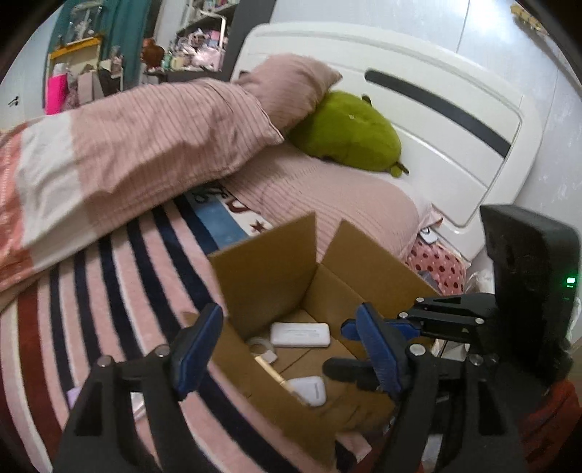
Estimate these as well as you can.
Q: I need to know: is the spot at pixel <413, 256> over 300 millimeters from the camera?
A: yep
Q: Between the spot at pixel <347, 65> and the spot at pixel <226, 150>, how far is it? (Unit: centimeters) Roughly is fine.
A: That's roughly 60 centimeters.
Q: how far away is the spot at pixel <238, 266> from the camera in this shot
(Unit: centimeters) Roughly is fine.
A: Depth: 19 centimeters.
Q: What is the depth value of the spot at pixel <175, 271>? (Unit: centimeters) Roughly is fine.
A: 34 centimeters.
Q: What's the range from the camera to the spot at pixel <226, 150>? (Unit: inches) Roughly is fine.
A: 17 inches.
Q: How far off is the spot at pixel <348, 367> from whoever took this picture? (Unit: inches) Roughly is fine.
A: The spot at pixel <348, 367> sits about 5 inches away.
